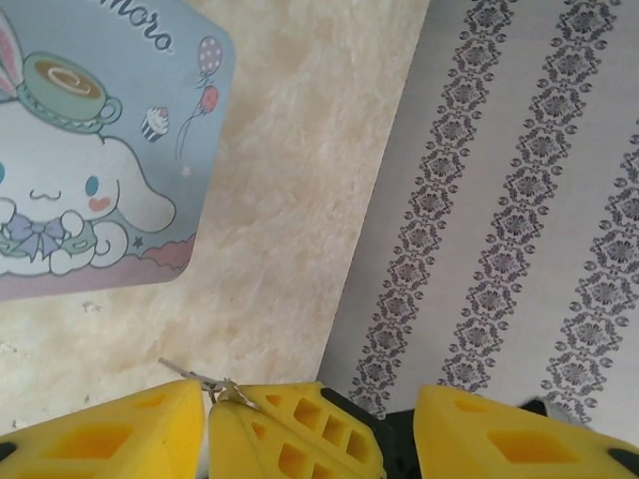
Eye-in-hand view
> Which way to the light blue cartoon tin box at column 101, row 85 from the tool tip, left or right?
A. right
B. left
B.
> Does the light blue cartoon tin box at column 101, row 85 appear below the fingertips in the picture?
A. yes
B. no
B.
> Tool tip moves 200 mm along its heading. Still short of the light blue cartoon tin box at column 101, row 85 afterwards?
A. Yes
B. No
B.
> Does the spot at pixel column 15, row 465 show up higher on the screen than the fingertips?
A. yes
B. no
B.
